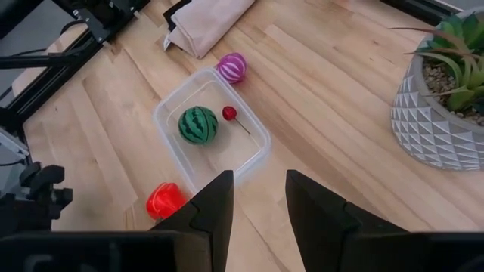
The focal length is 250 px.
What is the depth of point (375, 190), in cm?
31.0
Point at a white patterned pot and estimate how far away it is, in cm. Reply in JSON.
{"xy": [439, 138], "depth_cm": 23.3}
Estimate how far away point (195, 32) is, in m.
0.481
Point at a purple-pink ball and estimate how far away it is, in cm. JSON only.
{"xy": [232, 64], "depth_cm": 40.3}
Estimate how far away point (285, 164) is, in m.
0.360
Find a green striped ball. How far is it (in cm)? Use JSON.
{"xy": [197, 122], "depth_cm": 36.7}
